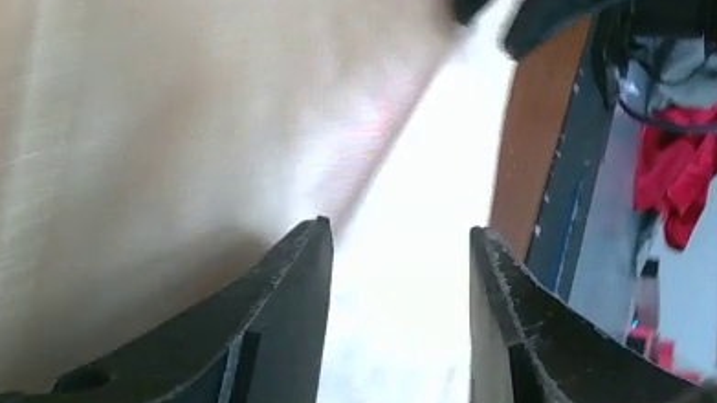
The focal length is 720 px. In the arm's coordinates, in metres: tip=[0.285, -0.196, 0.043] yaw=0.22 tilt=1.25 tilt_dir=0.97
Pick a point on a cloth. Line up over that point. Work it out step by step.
Cloth: pixel (208, 6)
Going straight down, the gripper lands at: (263, 219)
Gap right in the image ≈ -0.017 m
Gap up in the image ≈ 0.047 m
Image right, in the arm's axes = (cos(yaw), sin(yaw)) = (cos(0.22), sin(0.22)) = (0.976, 0.218)
Image up, in the arm's axes = (-sin(yaw), cos(yaw)) = (-0.218, 0.976)
Move = gap right * image right + gap up * image up = -0.017 * (0.976, 0.218) + 0.047 * (-0.218, 0.976) = (-0.027, 0.042) m
New position = tip + move = (0.285, -0.196) + (-0.027, 0.042) = (0.258, -0.154) m
Distance to move = sqrt((-0.027)^2 + 0.042^2) = 0.050 m
Lined up to begin with (within 0.02 m)? 0.050 >= 0.02, so no
